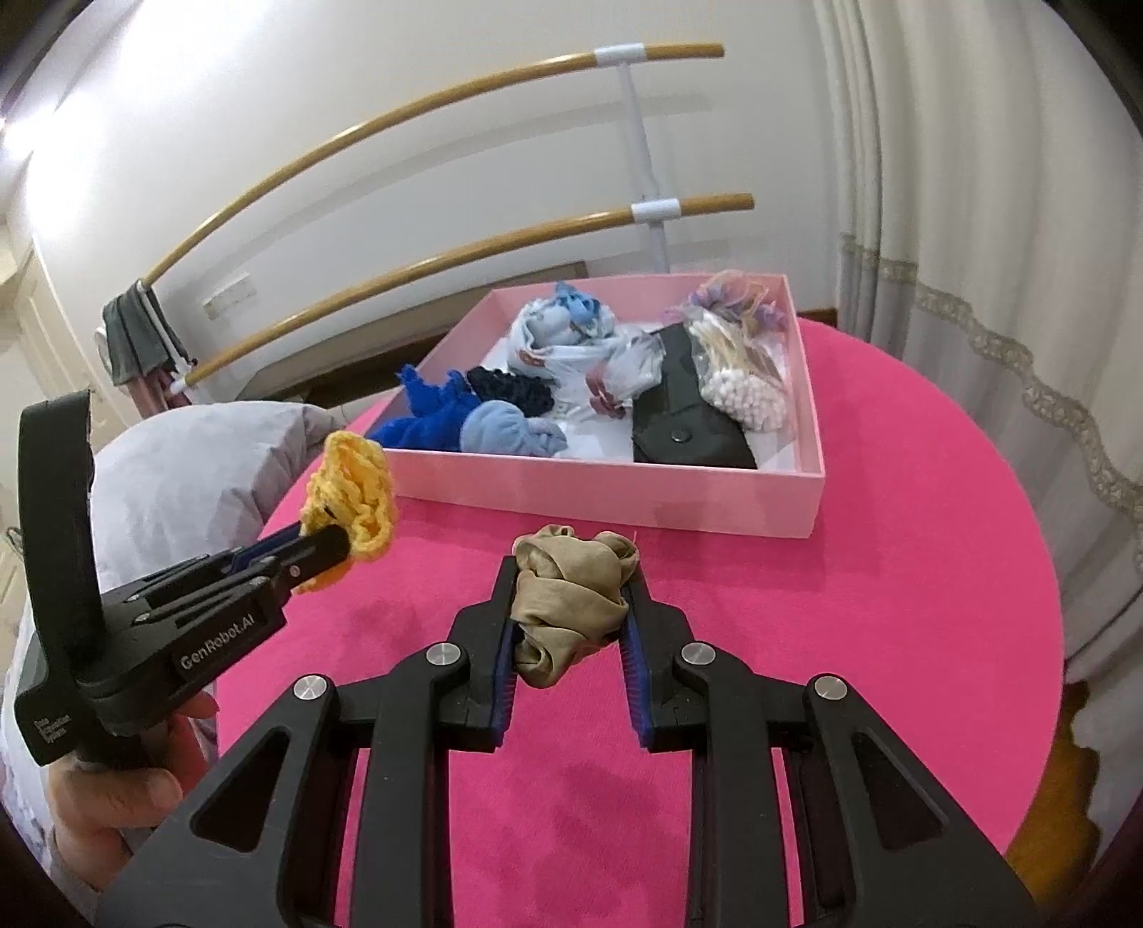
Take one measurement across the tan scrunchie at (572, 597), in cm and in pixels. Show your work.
True span ≈ 2.6 cm
Opposite edges: (512, 606), (628, 608)
Apparent span = sqrt((628 - 512)^2 + (608 - 606)^2) = 116 px
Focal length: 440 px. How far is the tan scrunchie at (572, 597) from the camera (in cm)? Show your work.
Depth = focal length * true span / apparent span = 440 * 2.6 / 116 = 9.9 cm
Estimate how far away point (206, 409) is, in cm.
58.4
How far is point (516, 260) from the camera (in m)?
1.452
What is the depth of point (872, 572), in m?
0.179
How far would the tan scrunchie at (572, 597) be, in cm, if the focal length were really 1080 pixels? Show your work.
Depth = focal length * true span / apparent span = 1080 * 2.6 / 116 = 24.2 cm
